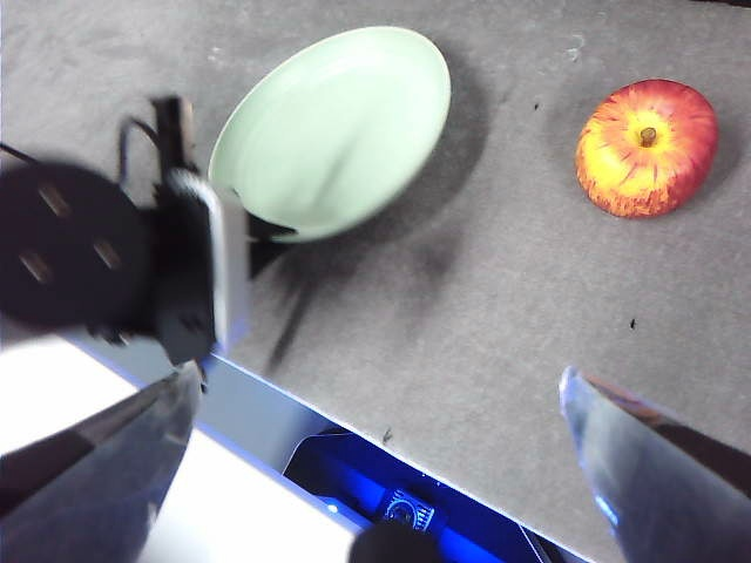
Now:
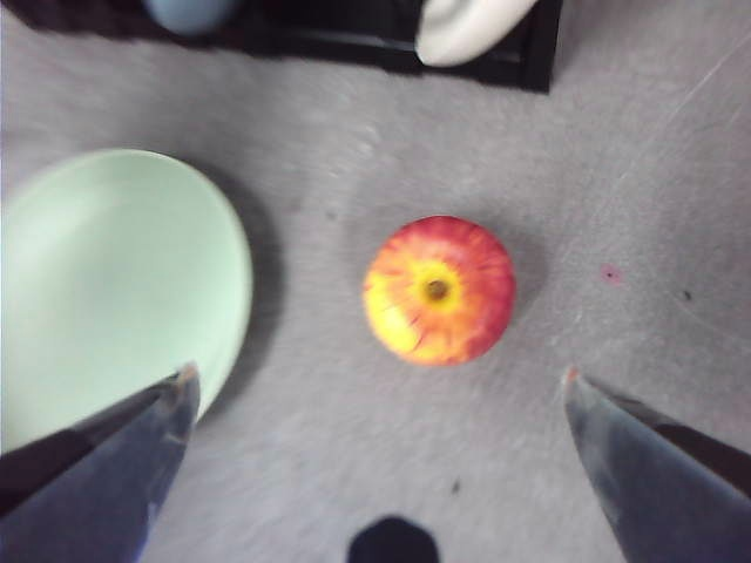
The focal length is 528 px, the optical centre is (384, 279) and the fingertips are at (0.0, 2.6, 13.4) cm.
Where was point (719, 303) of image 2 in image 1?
out of view
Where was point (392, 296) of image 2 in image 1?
[607, 137]
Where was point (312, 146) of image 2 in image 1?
[523, 50]
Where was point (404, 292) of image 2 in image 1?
[618, 135]
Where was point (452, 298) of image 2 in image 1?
[663, 141]
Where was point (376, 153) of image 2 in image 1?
[582, 55]
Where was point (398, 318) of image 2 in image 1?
[611, 154]
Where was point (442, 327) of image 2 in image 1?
[651, 163]
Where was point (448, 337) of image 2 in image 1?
[655, 172]
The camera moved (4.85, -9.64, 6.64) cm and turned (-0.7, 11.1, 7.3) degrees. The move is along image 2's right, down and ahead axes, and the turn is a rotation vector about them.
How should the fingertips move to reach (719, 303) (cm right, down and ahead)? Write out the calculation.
Same point in image 1: out of view, so can't triangulate
Depth ≈ 26.0 cm
Right of the camera = (x − centre x) × depth ÷ focal length = (719 − 384) × 26.0 ÷ 528 = 16.5 cm
Down from the camera = (y − centre y) × depth ÷ focal length = (303 − 279) × 26.0 ÷ 528 = 1.2 cm
From the fingertips = (right, down, depth) − fingertips = (16.5, 1.2, 26.0) − (0.0, 2.6, 13.4) = (16.5, -1.4, 12.6) cm
Would the fingertips close on that exact spot? no
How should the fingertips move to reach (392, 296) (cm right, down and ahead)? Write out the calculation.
Same point in image 1: (607, 137)
Lens distortion: small
Without the rotation = (607, 137) rotated by (0.7, -11.1, -7.3) degrees = (476, 119)
Parallax in y = 119 − 296 = -177 px
Pixels from centre = 119 − 279 = -160 px
Depth = (focal length × move down − pixels from centre × move ahead) ÷ parallax = (528 × (-9.64) − (-160) × 6.64) ÷ (-177) = (-5089.92 − (-1062.4)) ÷ (-177) = -4027.52 ÷ (-177) = 22.8 cm
Right of the camera = (x − centre x) × depth ÷ focal length = (392 − 384) × 22.8 ÷ 528 = 0.3 cm
Down from the camera = (y − centre y) × depth ÷ focal length = (296 − 279) × 22.8 ÷ 528 = 0.7 cm
From the fingertips = (right, down, depth) − fingertips = (0.3, 0.7, 22.8) − (0.0, 2.6, 13.4) = (0.3, -1.9, 9.4) cm
Would the fingertips close on that exact spot? no
